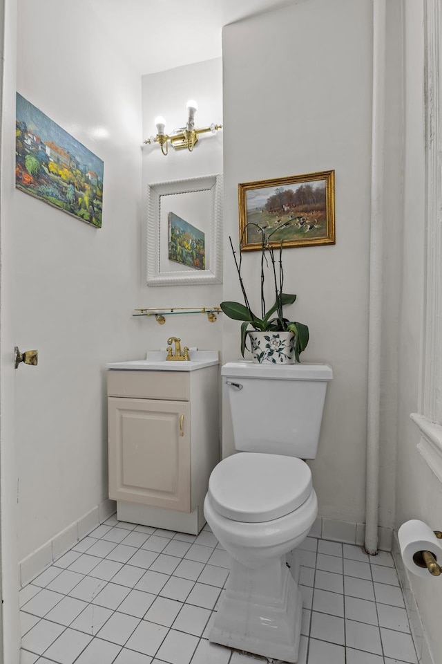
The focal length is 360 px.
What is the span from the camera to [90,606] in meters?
1.18

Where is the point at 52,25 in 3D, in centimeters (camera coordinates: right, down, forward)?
(-68, -124, 145)

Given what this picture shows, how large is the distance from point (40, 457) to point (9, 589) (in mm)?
582

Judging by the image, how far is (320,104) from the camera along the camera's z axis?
1602 mm

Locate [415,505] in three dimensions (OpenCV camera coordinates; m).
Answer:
(0.61, 0.54, 1.11)

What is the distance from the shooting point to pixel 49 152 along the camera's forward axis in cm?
140

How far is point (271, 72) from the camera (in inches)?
65.9

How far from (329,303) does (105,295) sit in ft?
3.59

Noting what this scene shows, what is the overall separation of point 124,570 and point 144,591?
15cm

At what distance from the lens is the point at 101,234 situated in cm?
178

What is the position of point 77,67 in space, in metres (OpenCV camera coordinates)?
(-0.64, -1.18, 1.59)

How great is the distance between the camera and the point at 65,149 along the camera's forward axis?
1490 millimetres

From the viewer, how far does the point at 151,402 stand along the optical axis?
1.62 metres

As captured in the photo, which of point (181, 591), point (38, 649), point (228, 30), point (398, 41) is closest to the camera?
point (38, 649)

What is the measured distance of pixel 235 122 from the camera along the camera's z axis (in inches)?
68.2

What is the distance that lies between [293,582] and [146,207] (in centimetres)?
191

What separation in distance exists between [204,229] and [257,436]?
1150mm

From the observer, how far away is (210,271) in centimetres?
196

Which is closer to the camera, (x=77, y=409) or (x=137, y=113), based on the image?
(x=77, y=409)

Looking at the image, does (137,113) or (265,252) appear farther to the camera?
(137,113)

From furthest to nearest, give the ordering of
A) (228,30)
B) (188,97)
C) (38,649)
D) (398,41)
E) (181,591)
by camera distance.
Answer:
(188,97), (228,30), (398,41), (181,591), (38,649)

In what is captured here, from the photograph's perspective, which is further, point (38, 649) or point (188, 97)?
point (188, 97)

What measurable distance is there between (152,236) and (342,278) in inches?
43.5
